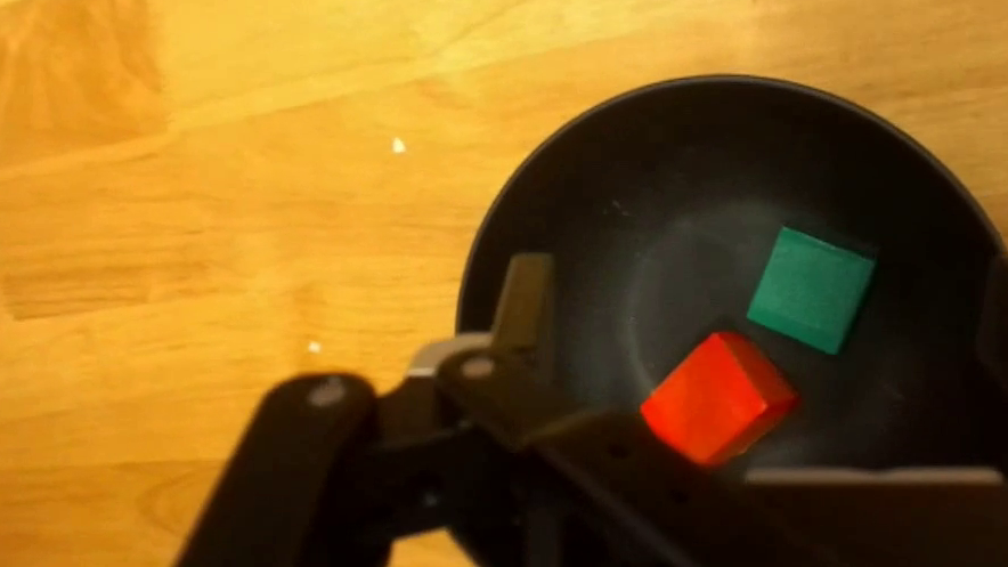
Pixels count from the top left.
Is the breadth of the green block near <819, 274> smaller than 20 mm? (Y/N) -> N
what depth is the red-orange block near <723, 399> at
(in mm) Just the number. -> 265
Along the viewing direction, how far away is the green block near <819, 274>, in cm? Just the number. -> 28.0
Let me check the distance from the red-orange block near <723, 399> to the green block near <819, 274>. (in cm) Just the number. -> 5.4
